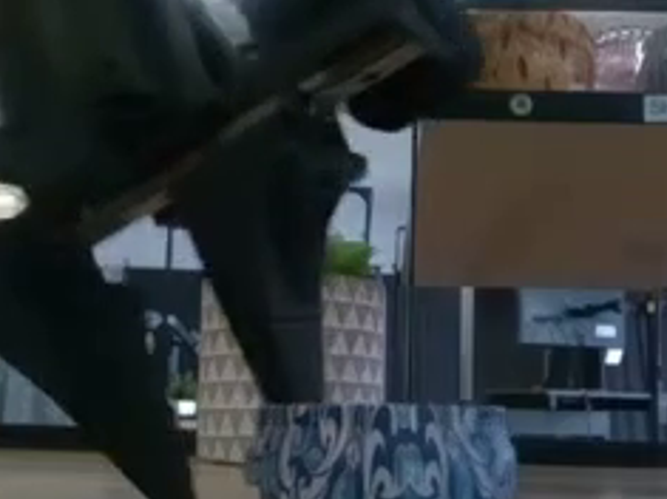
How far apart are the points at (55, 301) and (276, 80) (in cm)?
9.1
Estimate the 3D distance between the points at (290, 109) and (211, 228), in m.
0.035
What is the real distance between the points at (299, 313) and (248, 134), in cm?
4.8
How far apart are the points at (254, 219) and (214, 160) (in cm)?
1.7
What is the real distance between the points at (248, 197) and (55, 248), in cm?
7.4
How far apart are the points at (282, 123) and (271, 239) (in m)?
0.031
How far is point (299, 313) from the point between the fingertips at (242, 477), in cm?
4.6
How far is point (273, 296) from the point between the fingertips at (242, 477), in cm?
5.1
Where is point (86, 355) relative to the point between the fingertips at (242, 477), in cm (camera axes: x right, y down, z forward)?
-4.1, -3.1, 0.5
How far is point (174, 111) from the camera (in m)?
0.223
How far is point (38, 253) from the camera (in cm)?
25.3
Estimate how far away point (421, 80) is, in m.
0.241
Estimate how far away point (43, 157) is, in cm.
23.6
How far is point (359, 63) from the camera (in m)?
0.217
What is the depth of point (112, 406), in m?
0.239
